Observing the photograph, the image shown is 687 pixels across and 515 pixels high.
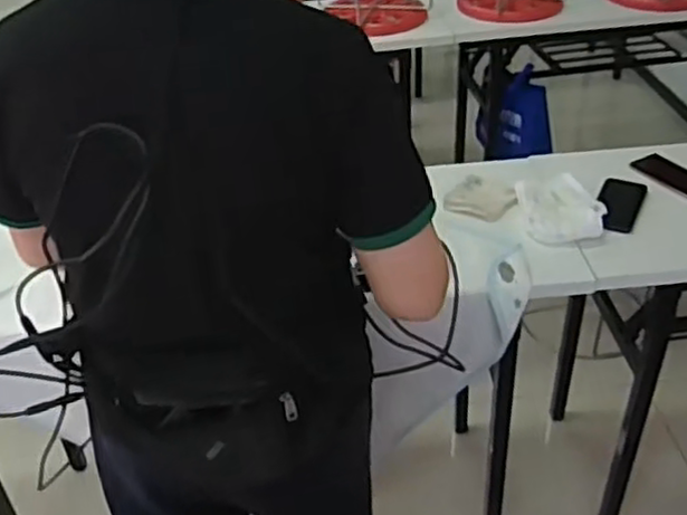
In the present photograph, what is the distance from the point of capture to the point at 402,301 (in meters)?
0.83

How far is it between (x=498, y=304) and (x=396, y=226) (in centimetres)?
44.8

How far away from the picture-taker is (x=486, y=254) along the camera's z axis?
1.26 metres

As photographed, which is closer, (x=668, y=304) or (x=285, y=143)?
(x=285, y=143)

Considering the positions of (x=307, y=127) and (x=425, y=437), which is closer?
(x=307, y=127)

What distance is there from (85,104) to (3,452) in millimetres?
1163

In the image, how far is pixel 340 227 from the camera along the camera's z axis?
0.83m

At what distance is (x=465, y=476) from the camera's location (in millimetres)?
2007

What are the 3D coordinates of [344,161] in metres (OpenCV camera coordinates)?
(0.001, -0.103, 0.820)

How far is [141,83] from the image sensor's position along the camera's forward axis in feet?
2.35

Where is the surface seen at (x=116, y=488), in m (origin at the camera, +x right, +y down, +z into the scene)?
(-0.311, 0.316, 1.057)

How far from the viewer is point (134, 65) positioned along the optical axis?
0.71 m

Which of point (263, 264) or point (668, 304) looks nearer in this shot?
point (263, 264)

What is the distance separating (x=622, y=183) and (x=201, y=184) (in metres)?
1.00

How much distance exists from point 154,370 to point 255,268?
0.513 feet

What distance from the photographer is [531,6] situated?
2316mm

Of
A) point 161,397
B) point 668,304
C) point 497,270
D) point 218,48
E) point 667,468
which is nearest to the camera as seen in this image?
point 218,48

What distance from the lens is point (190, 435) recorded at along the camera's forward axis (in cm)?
84.4

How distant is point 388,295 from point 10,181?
16.21 inches

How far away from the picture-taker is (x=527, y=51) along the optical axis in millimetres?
2377

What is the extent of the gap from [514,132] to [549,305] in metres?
0.61

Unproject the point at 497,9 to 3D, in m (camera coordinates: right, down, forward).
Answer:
(0.467, -0.754, 2.323)

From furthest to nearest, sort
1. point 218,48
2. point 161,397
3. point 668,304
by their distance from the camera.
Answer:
point 668,304 > point 161,397 > point 218,48
